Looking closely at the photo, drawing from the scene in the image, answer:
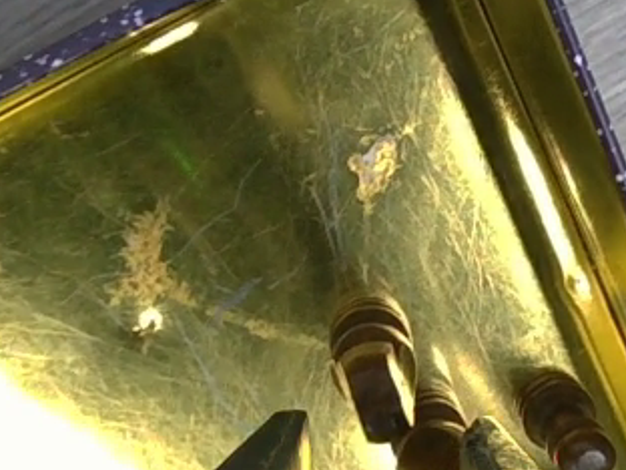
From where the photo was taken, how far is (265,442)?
0.408ft

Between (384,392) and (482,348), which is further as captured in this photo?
(482,348)

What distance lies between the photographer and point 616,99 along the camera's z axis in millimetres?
172

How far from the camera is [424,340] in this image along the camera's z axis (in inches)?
7.13

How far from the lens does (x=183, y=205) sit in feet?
0.573

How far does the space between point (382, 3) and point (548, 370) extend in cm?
8.3

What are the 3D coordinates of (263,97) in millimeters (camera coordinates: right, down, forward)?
(-9, -25, 170)

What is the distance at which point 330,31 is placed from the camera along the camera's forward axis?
166 mm

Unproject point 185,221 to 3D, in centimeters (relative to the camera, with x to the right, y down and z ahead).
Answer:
(-2.4, -0.2, 17.6)

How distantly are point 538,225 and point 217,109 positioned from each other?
6.7 centimetres

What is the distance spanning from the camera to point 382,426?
146 millimetres

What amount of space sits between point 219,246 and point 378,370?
4.5 cm

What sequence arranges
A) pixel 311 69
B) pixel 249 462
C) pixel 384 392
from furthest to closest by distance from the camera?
pixel 311 69 > pixel 384 392 > pixel 249 462

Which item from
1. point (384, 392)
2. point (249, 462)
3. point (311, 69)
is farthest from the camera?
point (311, 69)

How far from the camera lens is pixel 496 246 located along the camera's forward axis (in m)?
0.176

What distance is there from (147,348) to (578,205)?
0.304ft

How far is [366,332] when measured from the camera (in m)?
0.163

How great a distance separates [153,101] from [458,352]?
0.259ft

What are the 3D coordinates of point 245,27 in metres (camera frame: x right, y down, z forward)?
(-0.012, -0.038, 0.166)

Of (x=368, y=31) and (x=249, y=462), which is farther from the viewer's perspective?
(x=368, y=31)

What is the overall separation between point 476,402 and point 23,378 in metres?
0.095

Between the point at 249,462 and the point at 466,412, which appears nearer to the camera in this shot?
the point at 249,462

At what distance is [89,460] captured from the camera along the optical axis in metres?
0.188
